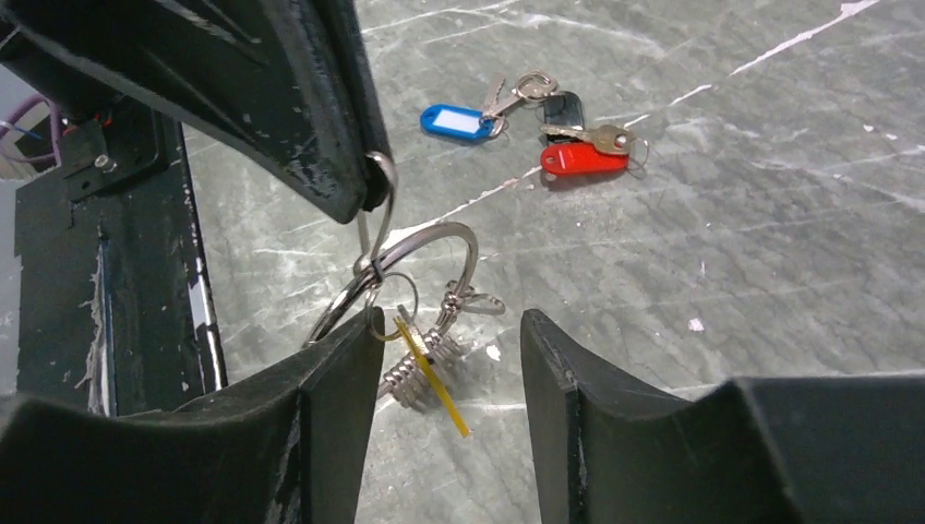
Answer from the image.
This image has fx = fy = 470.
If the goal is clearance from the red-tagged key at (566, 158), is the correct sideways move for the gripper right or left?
left
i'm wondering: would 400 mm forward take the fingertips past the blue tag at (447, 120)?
yes
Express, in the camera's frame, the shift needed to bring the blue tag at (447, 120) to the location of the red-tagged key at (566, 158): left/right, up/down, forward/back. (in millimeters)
67 right / 31 down / 33 back
